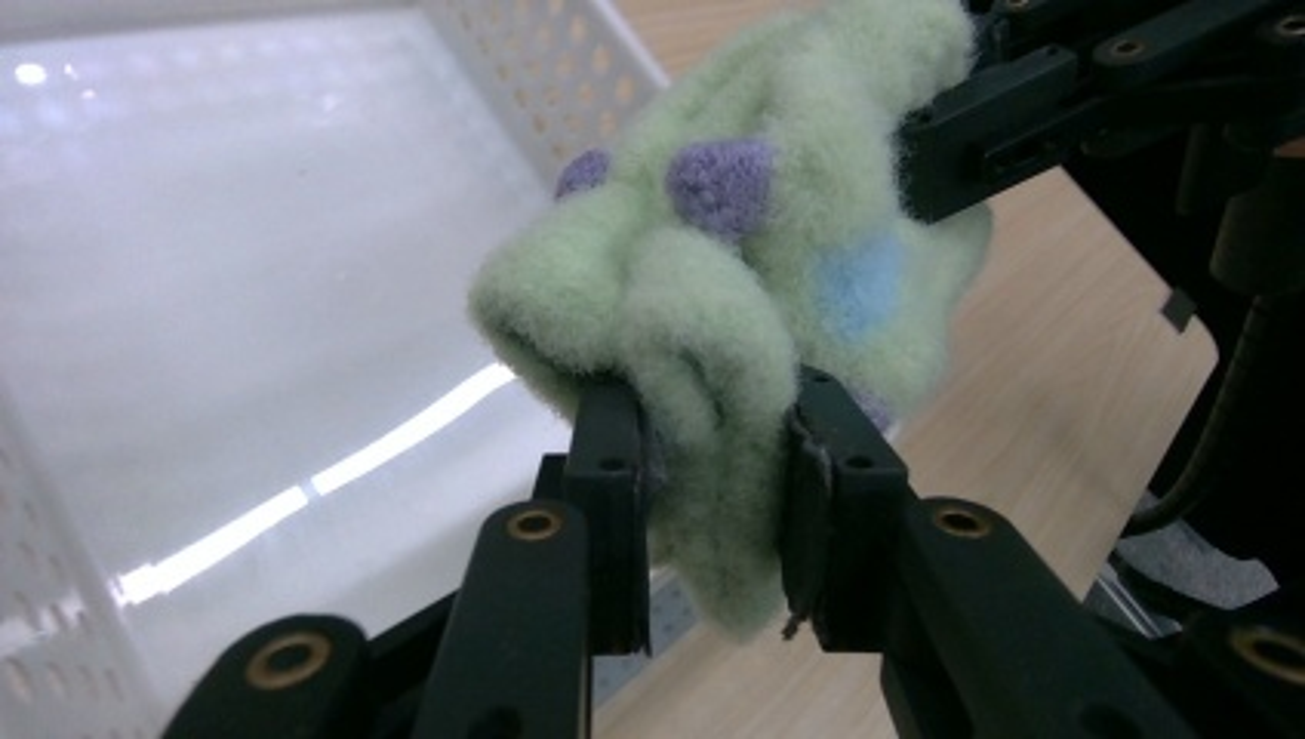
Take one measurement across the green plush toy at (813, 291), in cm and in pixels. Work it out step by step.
Real span ≈ 7.1 cm
Edges: (662, 97), (910, 415)
Apparent span = √((910 − 662)² + (415 − 97)²) = 403 px
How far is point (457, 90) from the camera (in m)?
0.296
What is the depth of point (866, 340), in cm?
9.8
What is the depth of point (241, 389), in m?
0.206
